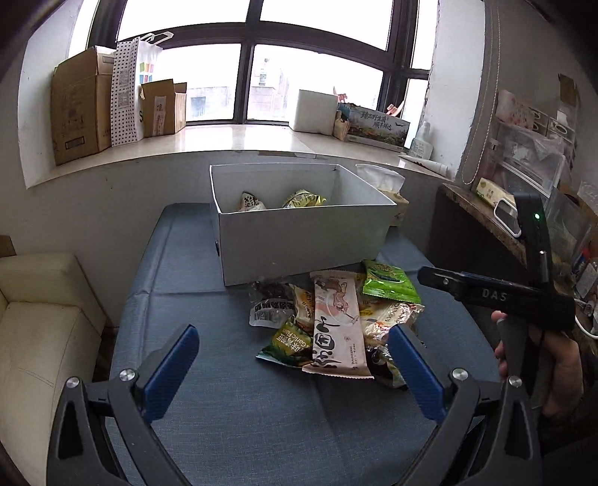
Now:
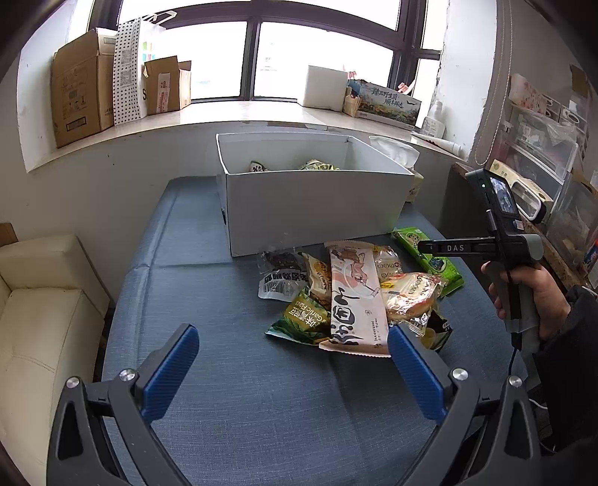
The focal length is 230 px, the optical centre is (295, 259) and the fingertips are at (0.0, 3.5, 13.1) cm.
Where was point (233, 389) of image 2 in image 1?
[227, 406]
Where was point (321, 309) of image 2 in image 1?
[306, 335]
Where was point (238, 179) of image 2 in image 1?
[230, 216]
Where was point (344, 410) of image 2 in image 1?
[326, 424]
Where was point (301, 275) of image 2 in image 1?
[288, 304]
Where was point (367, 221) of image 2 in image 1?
[351, 250]
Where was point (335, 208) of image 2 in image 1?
[320, 240]
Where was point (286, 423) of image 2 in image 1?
[274, 435]
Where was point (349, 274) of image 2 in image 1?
[331, 303]
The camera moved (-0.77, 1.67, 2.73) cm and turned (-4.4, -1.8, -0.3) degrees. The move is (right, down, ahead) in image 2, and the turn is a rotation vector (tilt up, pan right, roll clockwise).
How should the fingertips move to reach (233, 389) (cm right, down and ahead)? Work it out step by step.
Match in image 1: (227, 406)
Lens distortion: too large to triangulate
Estimated depth ≈ 18.3 cm
Right of the camera ≈ -5.8 cm
Down from the camera ≈ 12.1 cm
Offset = (right, down, depth) − fingertips = (-5.8, 12.1, 18.3) − (0.0, 3.5, 13.1) = (-5.8, 8.6, 5.2) cm
Would closing now pinch that exact spot? no
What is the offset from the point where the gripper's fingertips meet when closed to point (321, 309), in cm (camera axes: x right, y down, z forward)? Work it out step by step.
Match in image 1: (306, 335)
Lens distortion: small
With the camera's turn undone = (306, 335) rotated by (4.4, 1.8, 0.3) degrees = (313, 316)
Disparity in x = 313 − 321 = -8 px, too small to triangulate
Estimated depth ≈ 22.5 cm
Right of the camera ≈ 2.7 cm
Down from the camera ≈ 5.0 cm
Offset = (right, down, depth) − fingertips = (2.7, 5.0, 22.5) − (0.0, 3.5, 13.1) = (2.7, 1.5, 9.4) cm
Would closing now pinch that exact spot? no
